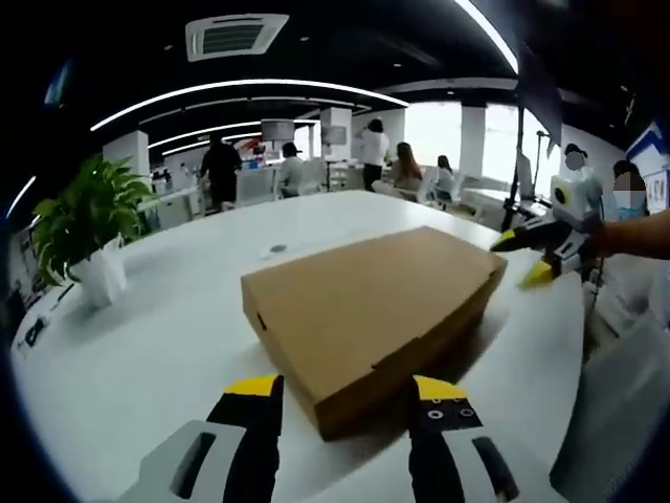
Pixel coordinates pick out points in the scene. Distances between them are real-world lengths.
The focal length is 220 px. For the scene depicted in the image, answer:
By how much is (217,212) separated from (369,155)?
2.236m

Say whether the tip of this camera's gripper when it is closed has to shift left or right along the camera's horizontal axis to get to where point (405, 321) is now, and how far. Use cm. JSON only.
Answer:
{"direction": "right", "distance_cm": 4.6}

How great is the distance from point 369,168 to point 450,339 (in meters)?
3.246

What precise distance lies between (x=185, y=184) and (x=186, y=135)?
84.23 inches

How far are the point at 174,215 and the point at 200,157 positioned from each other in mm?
4101

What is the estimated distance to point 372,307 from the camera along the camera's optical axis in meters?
0.171

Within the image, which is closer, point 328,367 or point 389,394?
point 328,367

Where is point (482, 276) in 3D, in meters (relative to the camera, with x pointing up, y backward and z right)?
(-0.002, -0.213, 0.150)

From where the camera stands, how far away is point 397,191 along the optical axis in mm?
2367

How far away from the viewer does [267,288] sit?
0.188 metres

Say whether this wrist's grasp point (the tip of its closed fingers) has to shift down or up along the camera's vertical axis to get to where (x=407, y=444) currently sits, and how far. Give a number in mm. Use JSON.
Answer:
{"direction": "down", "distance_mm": 98}

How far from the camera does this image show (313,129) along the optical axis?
17.473ft

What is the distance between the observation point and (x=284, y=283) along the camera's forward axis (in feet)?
0.641

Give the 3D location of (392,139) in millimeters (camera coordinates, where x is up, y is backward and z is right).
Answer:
(3348, -4699, 1128)

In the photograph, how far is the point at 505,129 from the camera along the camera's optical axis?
8.617 feet

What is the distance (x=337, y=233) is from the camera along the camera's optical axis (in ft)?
1.915

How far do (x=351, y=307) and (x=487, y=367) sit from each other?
0.191 meters

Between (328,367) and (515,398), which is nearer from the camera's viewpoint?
(328,367)

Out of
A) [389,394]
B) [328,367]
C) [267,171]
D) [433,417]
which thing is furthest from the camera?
[267,171]

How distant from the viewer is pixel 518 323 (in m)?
0.269

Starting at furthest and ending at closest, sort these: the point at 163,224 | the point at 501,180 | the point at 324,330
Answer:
the point at 501,180, the point at 163,224, the point at 324,330

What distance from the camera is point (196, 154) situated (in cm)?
461.4

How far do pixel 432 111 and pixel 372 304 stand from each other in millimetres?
5329

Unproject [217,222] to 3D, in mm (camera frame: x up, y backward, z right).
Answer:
(198, -728, -497)

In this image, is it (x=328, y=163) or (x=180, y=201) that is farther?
(x=328, y=163)

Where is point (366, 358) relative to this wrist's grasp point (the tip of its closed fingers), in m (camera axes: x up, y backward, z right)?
(-0.001, -0.004, 0.015)

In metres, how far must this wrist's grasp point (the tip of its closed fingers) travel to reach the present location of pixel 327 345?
0.018
